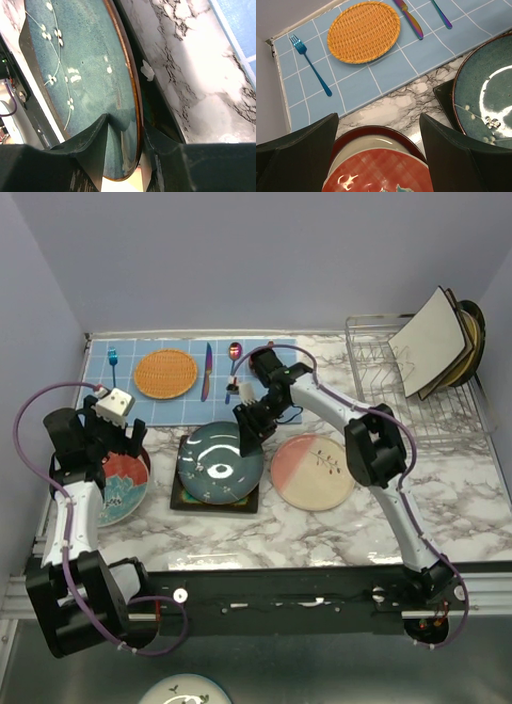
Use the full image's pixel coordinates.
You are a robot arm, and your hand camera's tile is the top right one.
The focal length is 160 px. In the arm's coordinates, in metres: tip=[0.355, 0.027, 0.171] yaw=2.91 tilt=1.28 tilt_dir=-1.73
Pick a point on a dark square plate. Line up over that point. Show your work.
Dark square plate: at (444, 92)
Going straight down, the gripper lands at: (399, 137)
Offset right in the picture ≈ 0.083 m
Offset up in the picture ≈ 0.075 m
Picture right, in the arm's axes = (cos(yaw), sin(yaw)) = (cos(2.91), sin(2.91)) = (-0.973, 0.230)
Picture up, in the arm's axes = (-sin(yaw), cos(yaw)) = (-0.230, -0.973)
Move = offset right × picture right + offset up × picture up = 0.083 × (-0.973, 0.230) + 0.075 × (-0.230, -0.973) = (-0.098, -0.054) m
New position = tip + move = (0.355, 0.027) + (-0.098, -0.054) = (0.257, -0.027) m
Length of the move = √((-0.098)² + (-0.054)²) = 0.112 m
Lined up before the move (within 0.02 m)? 0.112 ≥ 0.02, so no
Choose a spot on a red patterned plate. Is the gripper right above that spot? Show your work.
Red patterned plate: at (376, 168)
Going straight down, the gripper lands at: (399, 137)
Offset right in the picture ≈ -0.038 m
Offset up in the picture ≈ -0.048 m
Picture right, in the arm's axes = (cos(yaw), sin(yaw)) = (cos(2.91), sin(2.91)) = (-0.973, 0.230)
Picture up, in the arm's axes = (-sin(yaw), cos(yaw)) = (-0.230, -0.973)
Move = offset right × picture right + offset up × picture up = -0.038 × (-0.973, 0.230) + (-0.048) × (-0.230, -0.973) = (0.048, 0.038) m
New position = tip + move = (0.355, 0.027) + (0.048, 0.038) = (0.403, 0.065) m
Length of the move = √(0.048² + 0.038²) = 0.061 m
Lined up (within 0.02 m)? 0.061 ≥ 0.02, so no
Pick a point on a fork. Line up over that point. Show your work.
Fork: at (310, 64)
Going straight down, the gripper lands at: (399, 137)
Offset right in the picture ≈ -0.214 m
Offset up in the picture ≈ 0.184 m
Picture right, in the arm's axes = (cos(yaw), sin(yaw)) = (cos(2.91), sin(2.91)) = (-0.973, 0.230)
Picture up, in the arm's axes = (-sin(yaw), cos(yaw)) = (-0.230, -0.973)
Move = offset right × picture right + offset up × picture up = -0.214 × (-0.973, 0.230) + 0.184 × (-0.230, -0.973) = (0.166, -0.228) m
New position = tip + move = (0.355, 0.027) + (0.166, -0.228) = (0.521, -0.201) m
Length of the move = √(0.166² + (-0.228)²) = 0.282 m
Lined up before the move (within 0.02 m)? 0.282 ≥ 0.02, so no
